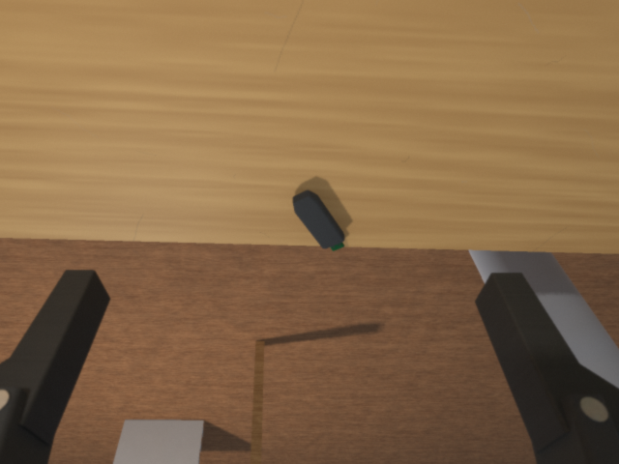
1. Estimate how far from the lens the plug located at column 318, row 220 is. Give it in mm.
I'd say 213 millimeters.
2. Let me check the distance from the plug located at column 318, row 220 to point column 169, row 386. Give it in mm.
I get 2000 millimeters.
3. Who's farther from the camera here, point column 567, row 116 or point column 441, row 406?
Point column 441, row 406 is the farther one.
